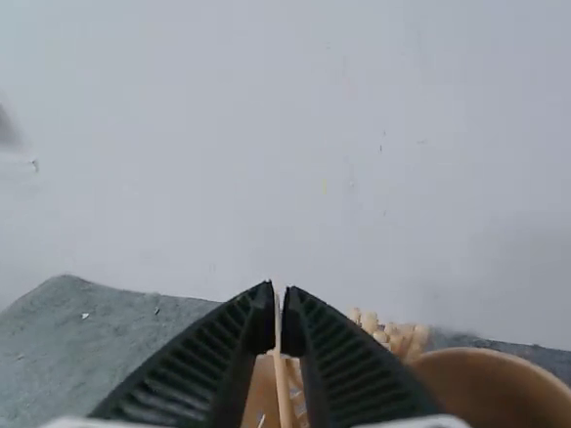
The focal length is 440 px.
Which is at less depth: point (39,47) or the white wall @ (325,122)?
The white wall @ (325,122) is closer to the camera.
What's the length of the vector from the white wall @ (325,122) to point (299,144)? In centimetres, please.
Best guess: 3.0cm.
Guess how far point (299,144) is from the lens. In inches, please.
Somewhere near 13.1in.
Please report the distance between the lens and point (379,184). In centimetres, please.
32.7cm or so.
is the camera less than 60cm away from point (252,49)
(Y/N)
Y.
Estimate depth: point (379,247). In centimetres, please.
It's 36.6cm away.
